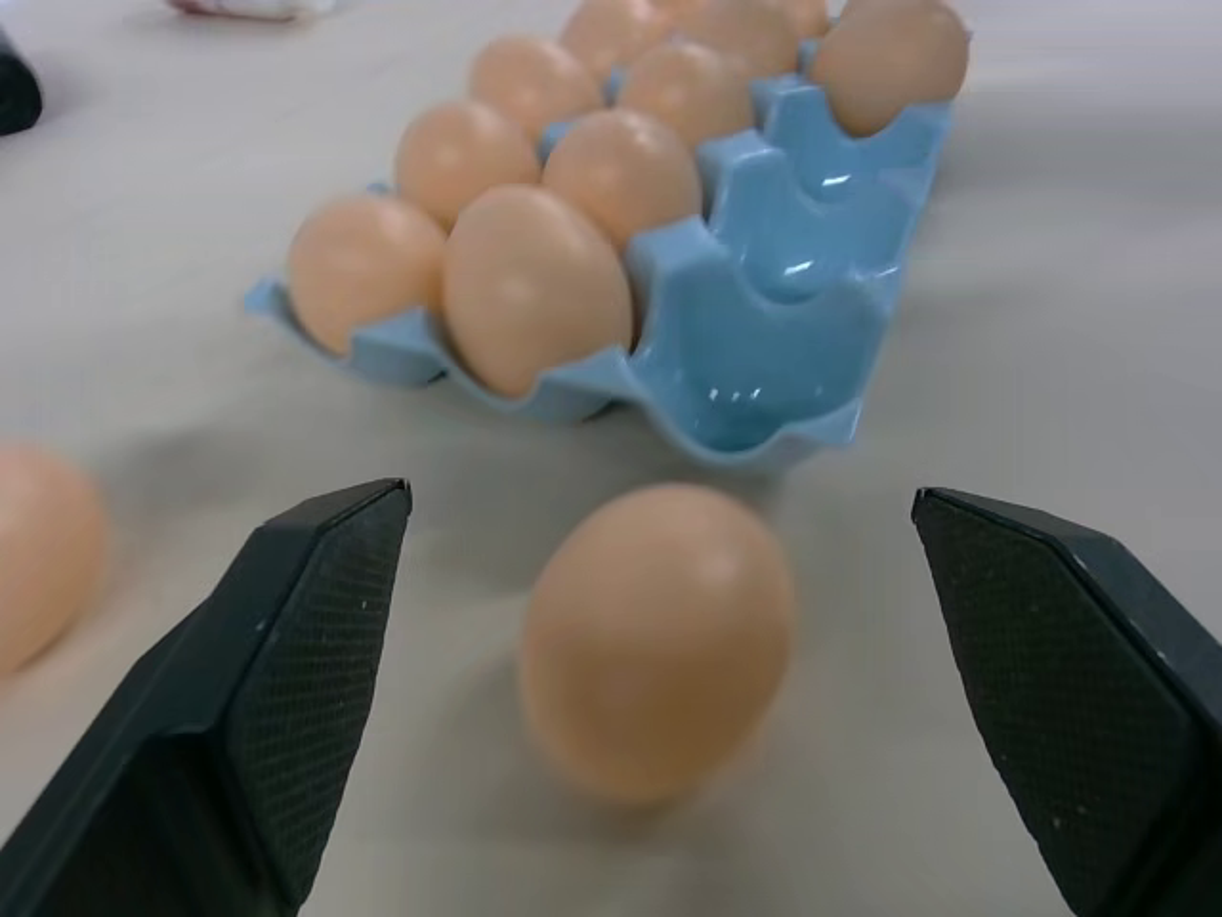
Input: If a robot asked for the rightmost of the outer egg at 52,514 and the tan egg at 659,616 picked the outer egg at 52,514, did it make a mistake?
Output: yes
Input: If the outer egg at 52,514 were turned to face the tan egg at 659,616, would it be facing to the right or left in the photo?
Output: right
